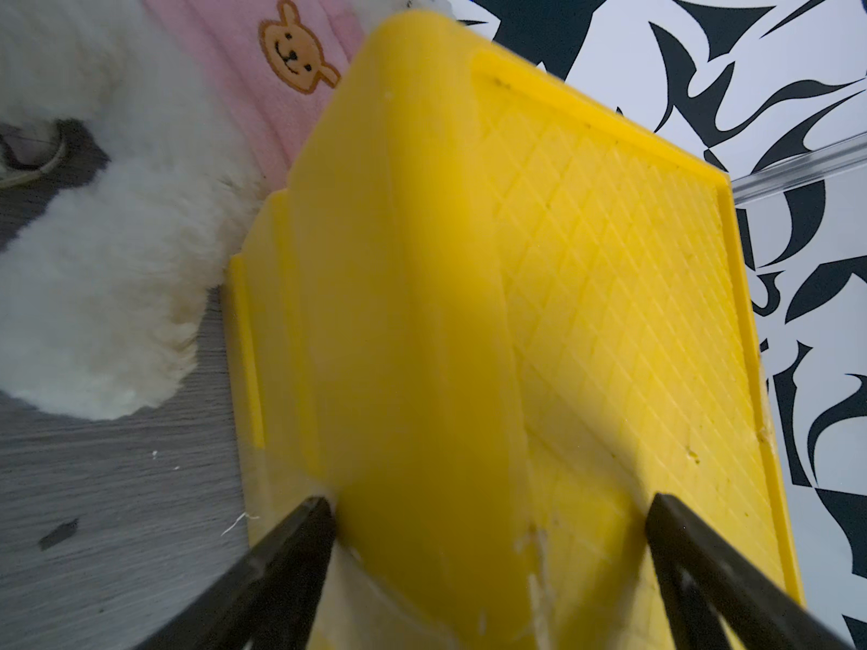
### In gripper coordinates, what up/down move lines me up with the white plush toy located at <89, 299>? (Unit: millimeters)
The TCP, moving up or down in the gripper frame to center on the white plush toy located at <89, 299>, needs to go 31 mm up.

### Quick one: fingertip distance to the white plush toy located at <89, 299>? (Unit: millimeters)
The white plush toy located at <89, 299> is 163 mm away.

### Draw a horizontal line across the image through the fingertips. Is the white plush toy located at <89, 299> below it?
No.

